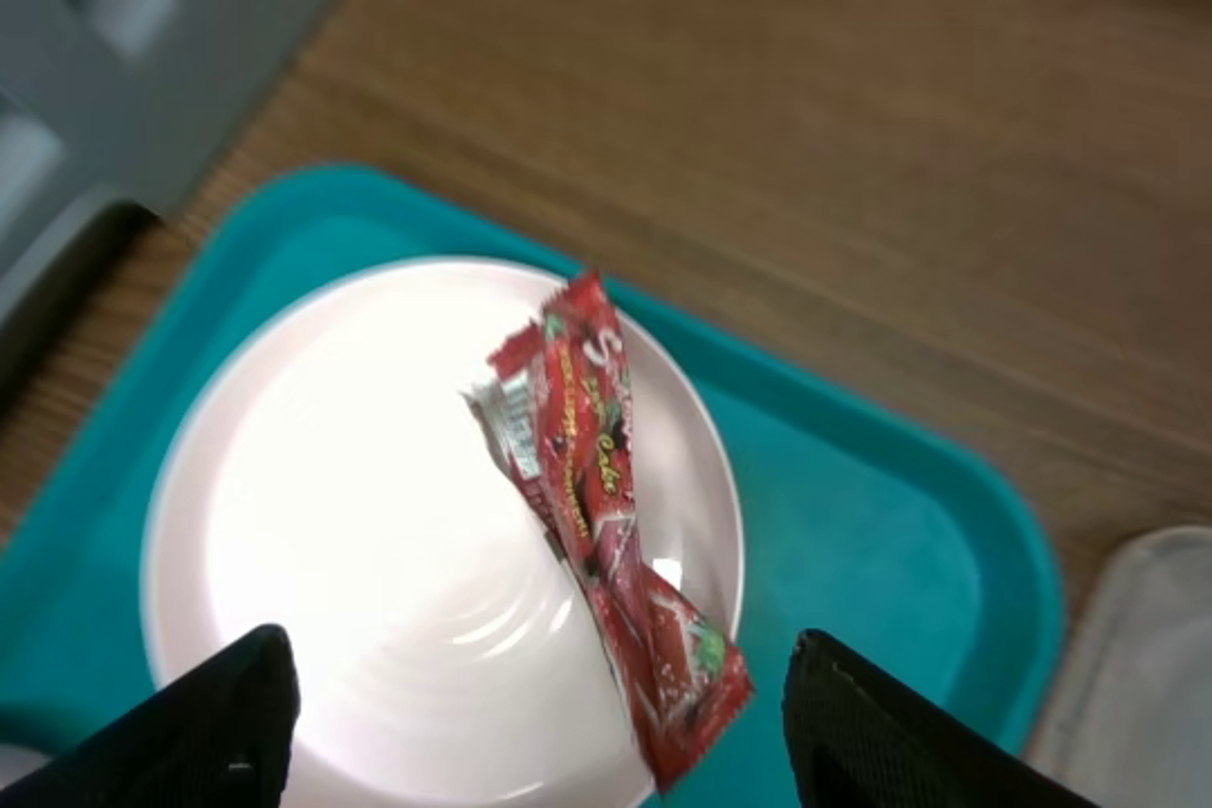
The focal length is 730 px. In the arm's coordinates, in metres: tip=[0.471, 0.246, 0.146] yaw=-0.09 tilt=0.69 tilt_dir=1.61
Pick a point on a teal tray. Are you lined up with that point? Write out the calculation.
Teal tray: at (898, 557)
Where the gripper would land if lowered vertically: (584, 623)
Gap right in the picture ≈ 0.097 m
Gap up in the picture ≈ 0.020 m
Picture right, in the arm's axes = (cos(yaw), sin(yaw)) = (cos(-0.09), sin(-0.09)) = (0.996, -0.090)
Picture up, in the arm's axes = (-sin(yaw), cos(yaw)) = (0.090, 0.996)
Move = gap right × picture right + gap up × picture up = 0.097 × (0.996, -0.090) + 0.020 × (0.090, 0.996) = (0.098, 0.011) m
Target = tip + move = (0.471, 0.246) + (0.098, 0.011) = (0.569, 0.257) m
Distance to move = √(0.098² + 0.011²) = 0.099 m
Lined up (within 0.02 m)? 0.099 ≥ 0.02, so no
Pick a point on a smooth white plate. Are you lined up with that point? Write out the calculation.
Smooth white plate: at (346, 526)
Where the gripper would land if lowered vertically: (584, 623)
Gap right in the picture ≈ -0.079 m
Gap up in the picture ≈ 0.030 m
Picture right, in the arm's axes = (cos(yaw), sin(yaw)) = (cos(-0.09), sin(-0.09)) = (0.996, -0.090)
Picture up, in the arm's axes = (-sin(yaw), cos(yaw)) = (0.090, 0.996)
Move = gap right × picture right + gap up × picture up = -0.079 × (0.996, -0.090) + 0.030 × (0.090, 0.996) = (-0.076, 0.037) m
Target = tip + move = (0.471, 0.246) + (-0.076, 0.037) = (0.395, 0.283) m
Distance to move = √((-0.076)² + 0.037²) = 0.085 m
Lined up (within 0.02 m)? 0.085 ≥ 0.02, so no
